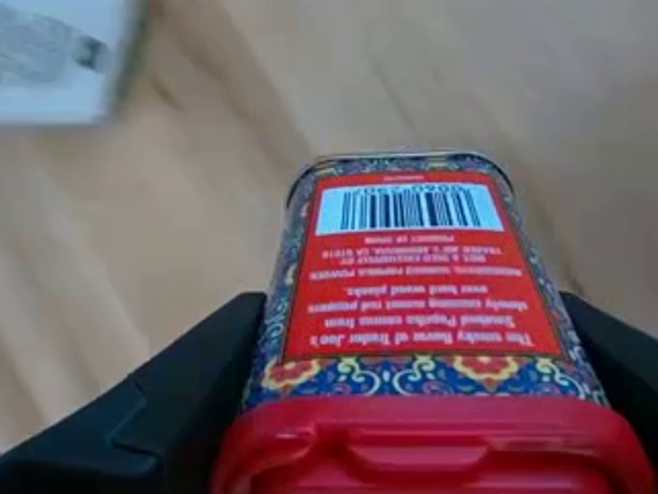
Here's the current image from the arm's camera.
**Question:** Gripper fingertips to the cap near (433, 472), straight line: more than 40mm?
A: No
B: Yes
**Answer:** B

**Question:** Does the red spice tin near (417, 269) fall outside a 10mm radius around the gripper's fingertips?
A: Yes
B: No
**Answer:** A

